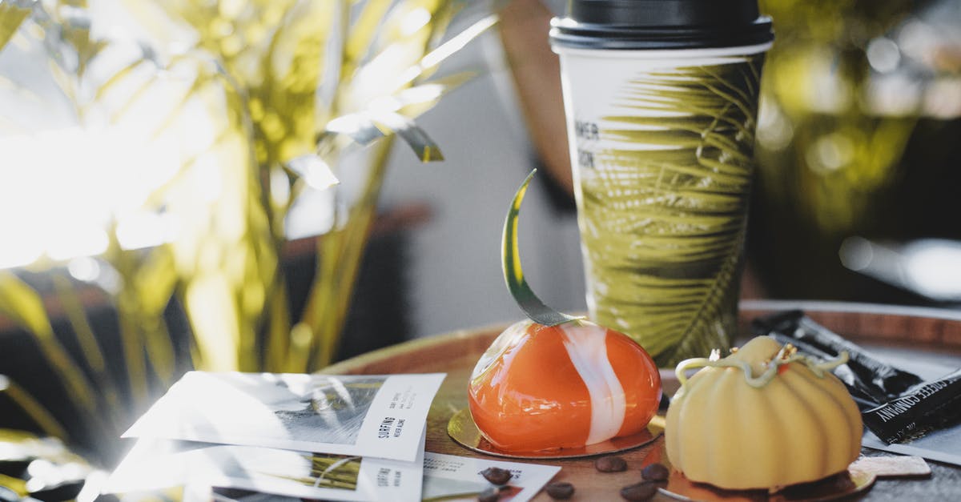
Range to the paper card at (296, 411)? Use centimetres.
48.3
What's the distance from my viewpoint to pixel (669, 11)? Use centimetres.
50.1
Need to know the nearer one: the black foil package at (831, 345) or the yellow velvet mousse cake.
yellow velvet mousse cake
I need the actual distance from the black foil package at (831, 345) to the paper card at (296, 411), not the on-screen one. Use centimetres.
20.4
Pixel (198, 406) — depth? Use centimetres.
48.3
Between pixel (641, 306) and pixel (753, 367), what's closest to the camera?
pixel (753, 367)
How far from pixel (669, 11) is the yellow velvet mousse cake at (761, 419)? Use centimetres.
15.5
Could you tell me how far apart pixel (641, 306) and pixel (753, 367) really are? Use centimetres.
10.6
